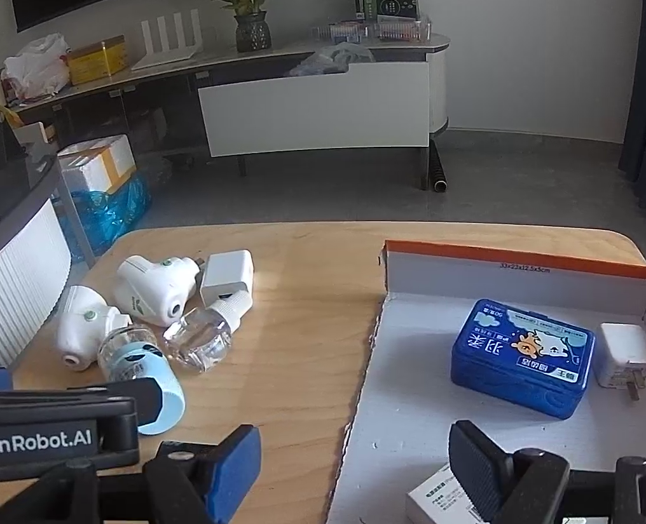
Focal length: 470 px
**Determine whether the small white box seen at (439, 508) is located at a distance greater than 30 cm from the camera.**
no

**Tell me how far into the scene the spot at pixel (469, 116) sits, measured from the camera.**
151.4 cm

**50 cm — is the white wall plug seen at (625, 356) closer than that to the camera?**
yes

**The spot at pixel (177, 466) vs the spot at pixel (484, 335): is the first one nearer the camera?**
yes

